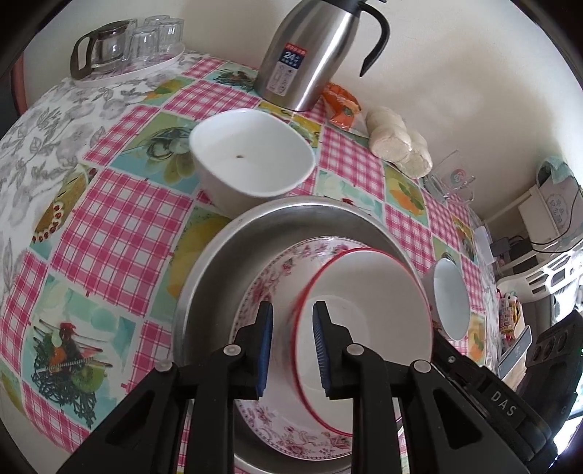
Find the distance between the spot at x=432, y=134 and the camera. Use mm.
452 mm
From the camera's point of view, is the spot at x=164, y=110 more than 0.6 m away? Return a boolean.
false
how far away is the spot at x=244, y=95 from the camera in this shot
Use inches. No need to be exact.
12 in
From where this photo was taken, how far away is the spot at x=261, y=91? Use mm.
322 mm
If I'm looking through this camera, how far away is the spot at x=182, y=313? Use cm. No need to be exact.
11 cm
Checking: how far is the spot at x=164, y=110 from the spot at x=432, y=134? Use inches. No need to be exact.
24 in
